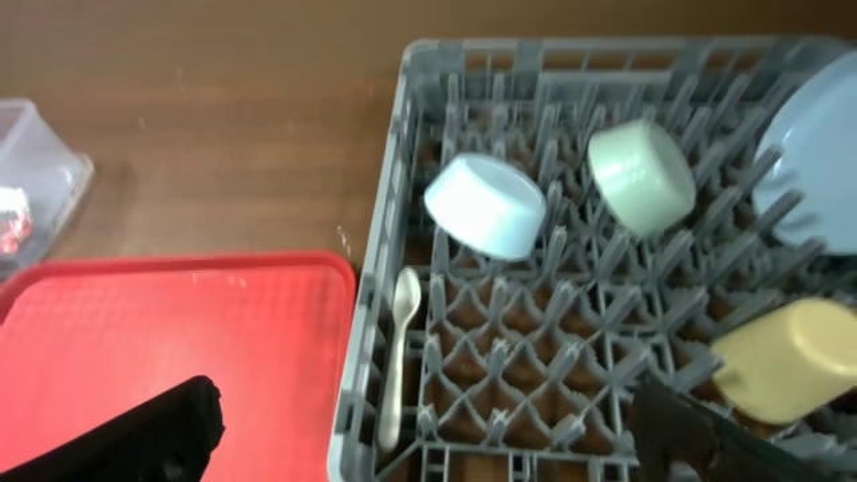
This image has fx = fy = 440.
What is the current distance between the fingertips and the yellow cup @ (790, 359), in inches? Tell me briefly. Something like 13.2 inches.
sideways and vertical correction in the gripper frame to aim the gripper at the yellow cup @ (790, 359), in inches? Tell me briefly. Move 10.1 inches right and 5.1 inches down.
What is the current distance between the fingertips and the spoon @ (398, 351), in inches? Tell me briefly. Something like 11.8 inches.
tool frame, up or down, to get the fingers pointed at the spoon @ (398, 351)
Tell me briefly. Move the gripper down.
